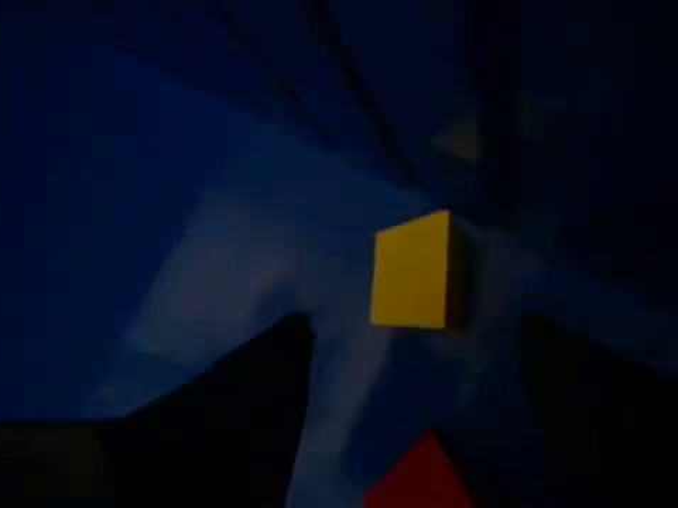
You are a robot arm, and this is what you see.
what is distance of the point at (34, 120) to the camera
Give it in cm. 22.7
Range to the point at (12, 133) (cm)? 23.1
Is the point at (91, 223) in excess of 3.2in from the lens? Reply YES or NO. YES
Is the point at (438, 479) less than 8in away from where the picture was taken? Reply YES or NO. YES
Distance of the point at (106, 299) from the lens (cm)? 18.8
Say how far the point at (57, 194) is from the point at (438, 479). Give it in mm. 197
